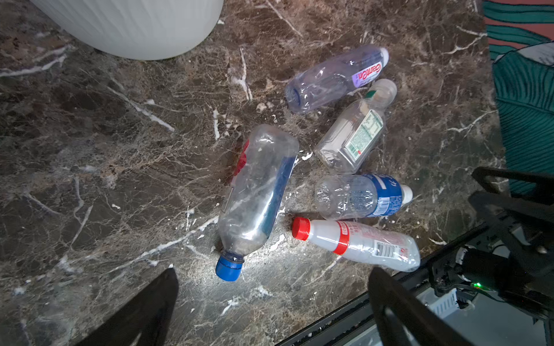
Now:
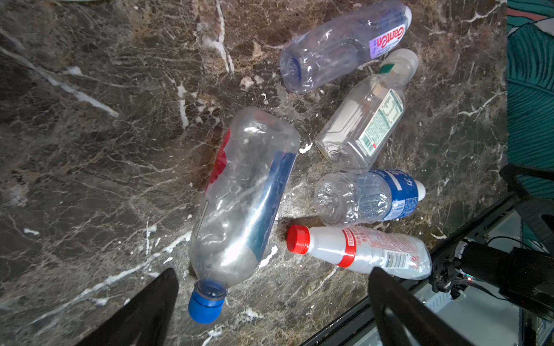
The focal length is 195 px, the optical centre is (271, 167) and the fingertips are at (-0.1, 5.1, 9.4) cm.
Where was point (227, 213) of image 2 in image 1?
[245, 204]
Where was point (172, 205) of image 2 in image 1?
[205, 194]
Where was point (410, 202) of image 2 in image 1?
[394, 200]
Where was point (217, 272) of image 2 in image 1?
[236, 247]
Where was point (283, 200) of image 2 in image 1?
[289, 196]
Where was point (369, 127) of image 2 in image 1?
[353, 138]
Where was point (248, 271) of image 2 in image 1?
[260, 247]
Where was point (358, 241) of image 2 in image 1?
[351, 231]
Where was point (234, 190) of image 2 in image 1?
[250, 186]
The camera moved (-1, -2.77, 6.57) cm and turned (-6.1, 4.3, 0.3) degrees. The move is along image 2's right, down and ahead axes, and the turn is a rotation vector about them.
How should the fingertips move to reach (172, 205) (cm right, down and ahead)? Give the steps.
Match in image 1: (205, 194)
Lens distortion: small
Corrected for the turn = (205, 194) rotated by (6.1, -4.3, -0.3) degrees = (189, 174)
Shift in y = 174 - 205 = -31 px
Pixels from centre = 174 - 167 = 7 px
Depth = (focal length * move down - pixels from centre * move ahead) / shift = (195 * (-2.77) - 7 * 6.57) / (-31) = (-540.15 - 45.99) / (-31) = -586.14 / (-31) = 18.9 cm
Right of the camera ≈ -9.6 cm
Down from the camera ≈ 3.5 cm
From the fingertips = (right, down, depth) - fingertips = (-9.6, 3.5, 18.9) - (-0.1, 5.1, 9.4) = (-9.5, -1.6, 9.5) cm
If I closed now, would that point be between the fingertips? no
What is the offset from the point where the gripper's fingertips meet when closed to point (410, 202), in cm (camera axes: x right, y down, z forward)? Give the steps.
Match in image 1: (394, 200)
Lens distortion: small
Corrected for the turn = (394, 200) rotated by (6.1, -4.3, -0.3) degrees = (373, 177)
Shift in x = 373 - 410 = -37 px
Pixels from centre = 373 - 271 = 102 px
Depth = (focal length * move right - pixels from centre * move ahead) / shift = (195 * (-1) - 102 * 6.57) / (-37) = (-195 - 670.14) / (-37) = -865.14 / (-37) = 23.4 cm
Right of the camera ≈ 16.7 cm
Down from the camera ≈ 4.0 cm
From the fingertips = (right, down, depth) - fingertips = (16.7, 4.0, 23.4) - (-0.1, 5.1, 9.4) = (16.8, -1.1, 14.0) cm
If I closed now, would that point be between the fingertips? no
